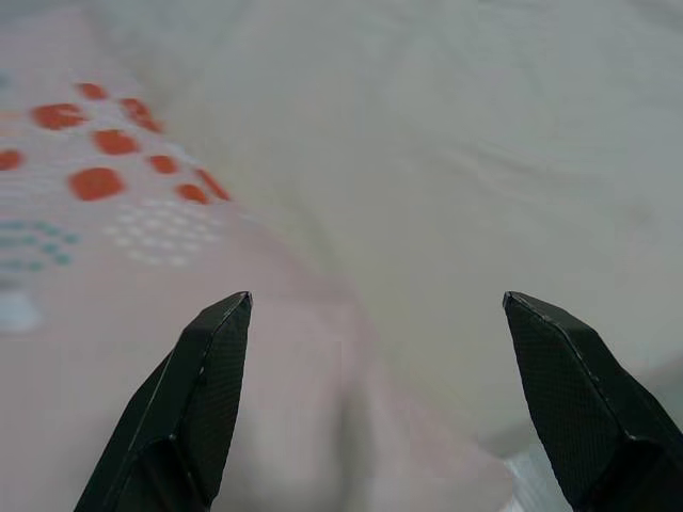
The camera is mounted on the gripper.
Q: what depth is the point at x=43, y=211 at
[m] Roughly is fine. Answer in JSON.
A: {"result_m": 0.24}
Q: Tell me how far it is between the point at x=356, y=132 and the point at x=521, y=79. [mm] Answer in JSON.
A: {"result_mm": 238}
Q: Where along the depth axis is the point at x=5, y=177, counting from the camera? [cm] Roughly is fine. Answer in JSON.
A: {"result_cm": 25}
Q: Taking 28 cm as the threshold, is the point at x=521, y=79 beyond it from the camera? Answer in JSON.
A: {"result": true}
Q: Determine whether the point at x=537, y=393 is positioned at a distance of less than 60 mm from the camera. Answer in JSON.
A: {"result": false}
